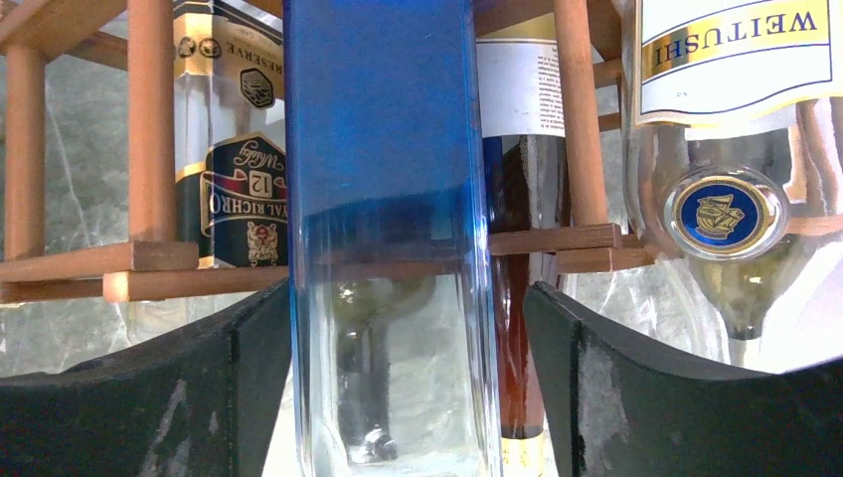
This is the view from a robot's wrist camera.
Q1. To bring the bottle at x=733, y=83 to the wine rack at x=135, y=270, is the motion to the right or to the left in the image?
A1. left

Q2. is the wine rack at x=135, y=270 down or up from the bottle at x=733, y=83 in the photo? one word answer
A2. down

